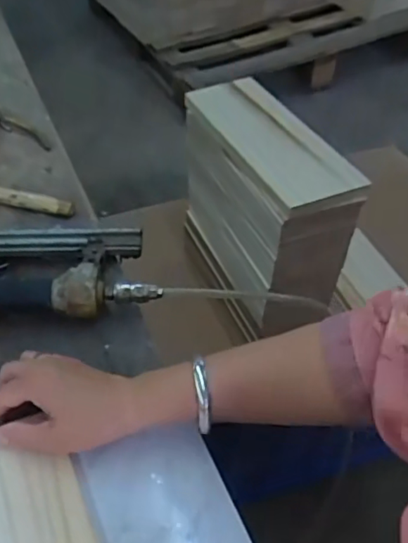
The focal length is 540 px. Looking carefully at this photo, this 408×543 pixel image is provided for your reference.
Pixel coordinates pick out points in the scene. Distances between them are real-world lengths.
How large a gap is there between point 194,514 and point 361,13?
7.917 feet

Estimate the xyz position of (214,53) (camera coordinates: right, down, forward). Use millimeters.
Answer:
(28, -822, 2202)

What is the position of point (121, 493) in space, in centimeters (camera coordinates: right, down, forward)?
(-6.5, 17.6, 40.9)

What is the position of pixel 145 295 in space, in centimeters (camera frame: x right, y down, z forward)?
(-5.9, 2.5, 54.2)

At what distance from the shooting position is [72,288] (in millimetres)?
520

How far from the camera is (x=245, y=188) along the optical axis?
690 mm

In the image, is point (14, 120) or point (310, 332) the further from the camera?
point (14, 120)

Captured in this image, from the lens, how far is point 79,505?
39.9 cm

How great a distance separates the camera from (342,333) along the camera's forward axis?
39.3 centimetres

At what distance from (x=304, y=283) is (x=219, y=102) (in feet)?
0.867

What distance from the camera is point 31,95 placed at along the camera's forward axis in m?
0.893

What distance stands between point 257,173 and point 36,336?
0.322 meters

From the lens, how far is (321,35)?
2335 millimetres

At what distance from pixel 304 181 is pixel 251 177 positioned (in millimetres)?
69

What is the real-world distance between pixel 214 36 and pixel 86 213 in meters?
1.884

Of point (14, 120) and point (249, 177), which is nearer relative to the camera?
point (249, 177)

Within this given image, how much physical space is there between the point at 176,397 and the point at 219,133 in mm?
409

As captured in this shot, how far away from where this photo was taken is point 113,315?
0.556 meters

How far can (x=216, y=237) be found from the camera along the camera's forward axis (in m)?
0.835

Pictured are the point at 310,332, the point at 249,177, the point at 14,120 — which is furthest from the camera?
the point at 14,120

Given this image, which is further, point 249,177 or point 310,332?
point 249,177

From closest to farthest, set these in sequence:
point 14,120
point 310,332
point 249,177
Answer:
point 310,332 → point 249,177 → point 14,120

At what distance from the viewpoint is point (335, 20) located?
2400mm
